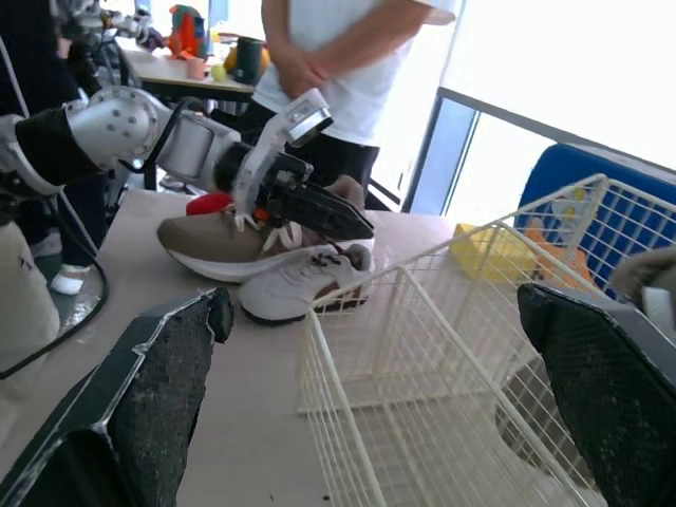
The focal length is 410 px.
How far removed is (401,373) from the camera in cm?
40.9

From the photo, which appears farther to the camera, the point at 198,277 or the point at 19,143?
the point at 198,277

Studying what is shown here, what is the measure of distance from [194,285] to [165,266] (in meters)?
0.05

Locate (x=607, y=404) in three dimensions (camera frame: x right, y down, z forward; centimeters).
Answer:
(4.8, 2.6, 7.2)

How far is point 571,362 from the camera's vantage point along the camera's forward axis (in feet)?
0.27

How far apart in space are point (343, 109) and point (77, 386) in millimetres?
913

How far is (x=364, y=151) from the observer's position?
946mm

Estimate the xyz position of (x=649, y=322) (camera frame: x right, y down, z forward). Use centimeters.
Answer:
(5.4, 1.2, 7.0)

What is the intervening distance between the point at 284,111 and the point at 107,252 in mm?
285

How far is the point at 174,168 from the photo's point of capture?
37.4 centimetres

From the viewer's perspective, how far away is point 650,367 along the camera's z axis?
0.205ft

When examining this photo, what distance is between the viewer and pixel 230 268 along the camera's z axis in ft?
1.54

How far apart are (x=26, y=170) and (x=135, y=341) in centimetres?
35.6

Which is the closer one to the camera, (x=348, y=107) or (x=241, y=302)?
(x=241, y=302)

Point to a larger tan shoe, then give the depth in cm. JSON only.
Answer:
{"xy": [207, 242], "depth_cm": 47.0}

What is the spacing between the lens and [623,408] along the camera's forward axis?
6.8cm

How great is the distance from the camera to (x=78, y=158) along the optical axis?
0.35 metres

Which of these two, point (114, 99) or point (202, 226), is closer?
point (114, 99)

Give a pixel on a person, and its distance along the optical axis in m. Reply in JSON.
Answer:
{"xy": [338, 62], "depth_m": 0.856}
